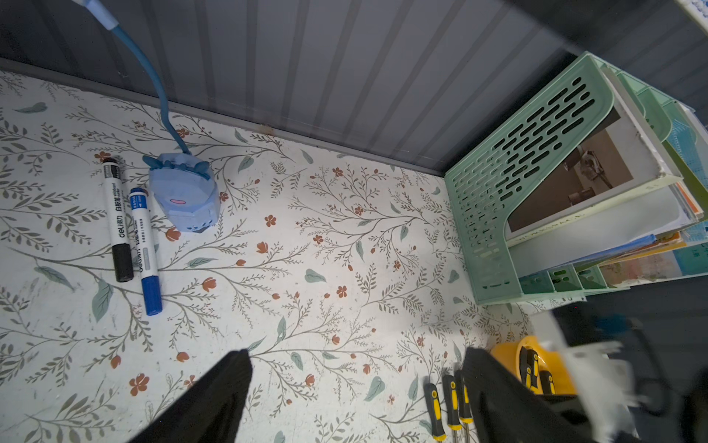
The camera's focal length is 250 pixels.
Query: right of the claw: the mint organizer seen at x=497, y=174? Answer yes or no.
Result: yes
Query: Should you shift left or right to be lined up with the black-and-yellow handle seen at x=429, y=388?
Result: right
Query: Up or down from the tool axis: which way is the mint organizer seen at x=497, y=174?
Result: down
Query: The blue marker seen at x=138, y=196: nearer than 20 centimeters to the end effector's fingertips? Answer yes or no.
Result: no
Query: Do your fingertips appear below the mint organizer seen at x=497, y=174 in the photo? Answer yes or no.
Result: yes
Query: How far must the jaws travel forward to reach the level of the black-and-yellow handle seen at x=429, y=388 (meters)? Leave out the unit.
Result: 0.146
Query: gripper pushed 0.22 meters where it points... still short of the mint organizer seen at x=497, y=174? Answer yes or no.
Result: yes
